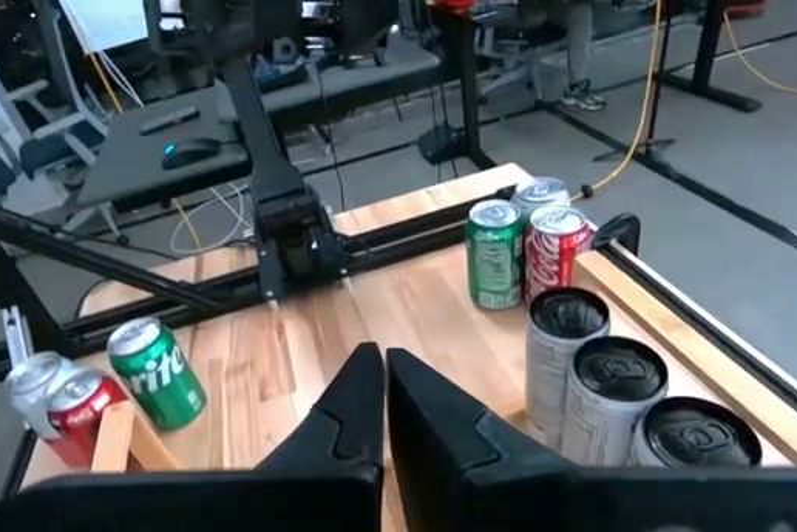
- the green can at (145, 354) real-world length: 12.8 centimeters
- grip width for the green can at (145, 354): 6.0 centimeters
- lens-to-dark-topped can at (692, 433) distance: 27.0 centimeters
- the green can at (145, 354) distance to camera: 49.0 centimeters
